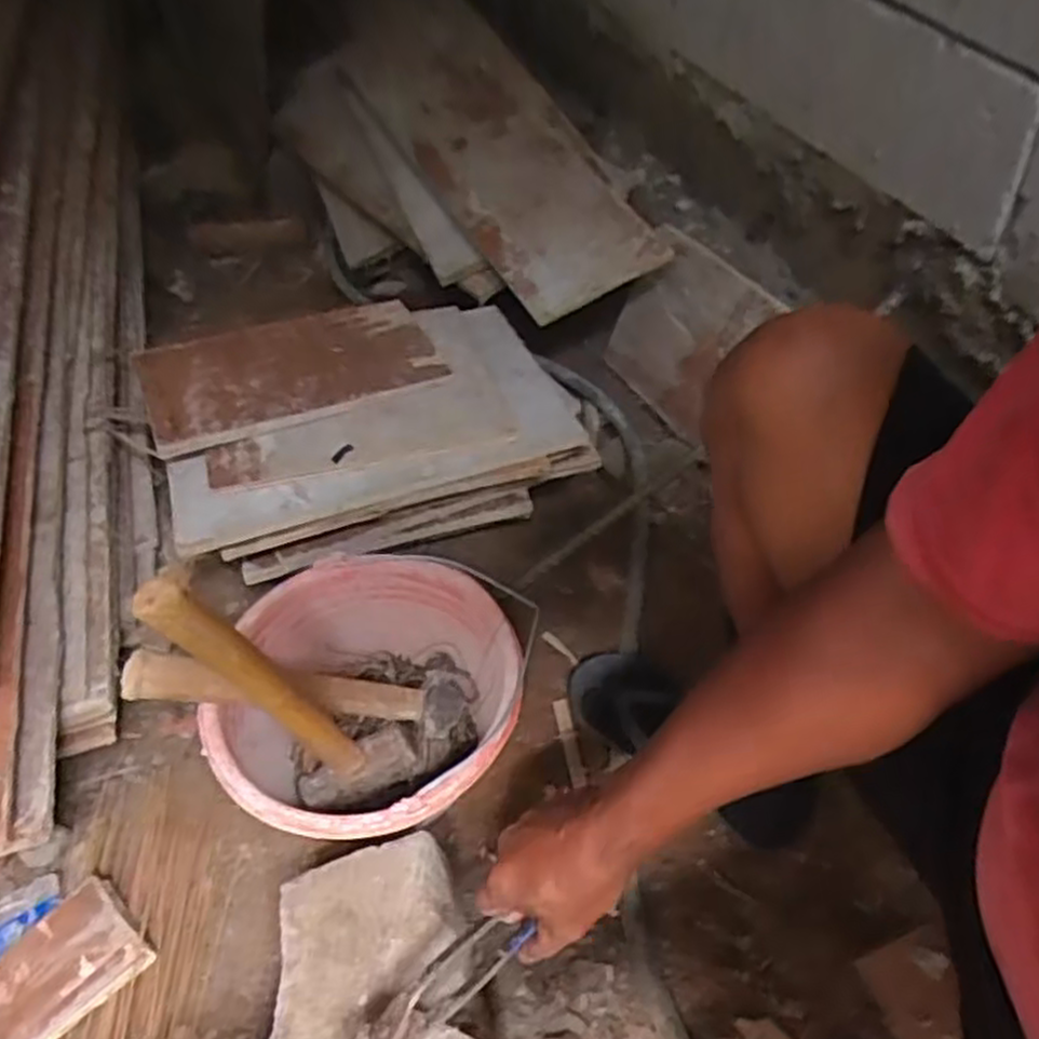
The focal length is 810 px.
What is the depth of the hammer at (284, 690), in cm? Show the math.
Edges: (132, 601), (419, 718)
Actual size across the view ≈ 22.8 cm
Size in pixels = √((419 - 132)² + (718 - 601)²) = 310 px
Depth = focal length · actual size / size in pixels = 810 · 22.8 / 310 = 59.6 cm
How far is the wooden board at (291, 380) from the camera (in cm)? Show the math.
Edges: (146, 412), (424, 330)
Actual size across the view ≈ 32.2 cm
Size in pixels = √((424 - 146)² + (412 - 330)²) = 290 px
Depth = focal length · actual size / size in pixels = 810 · 32.2 / 290 = 89.9 cm
